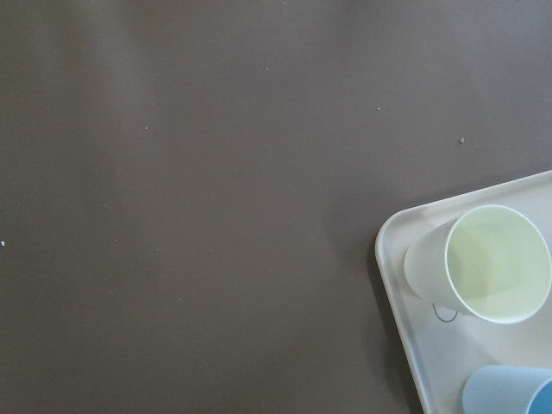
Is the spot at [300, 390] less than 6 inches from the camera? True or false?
False.
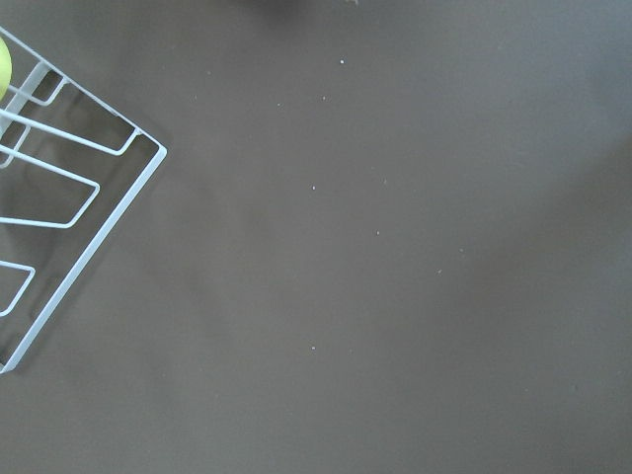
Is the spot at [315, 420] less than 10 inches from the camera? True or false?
False.
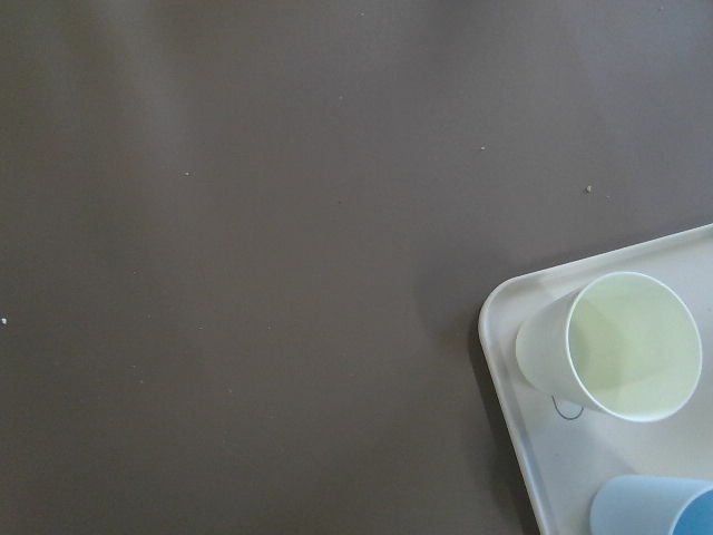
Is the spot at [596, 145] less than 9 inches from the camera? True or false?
False.
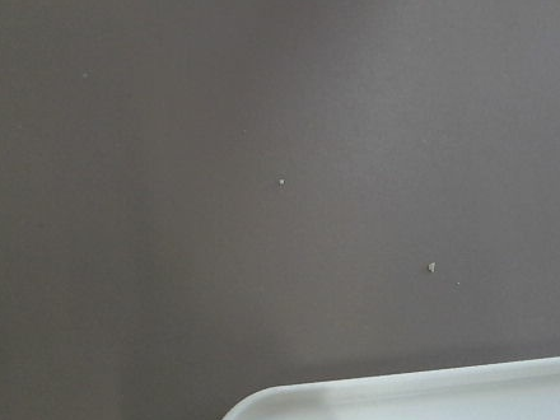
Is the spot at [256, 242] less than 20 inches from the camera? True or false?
True.
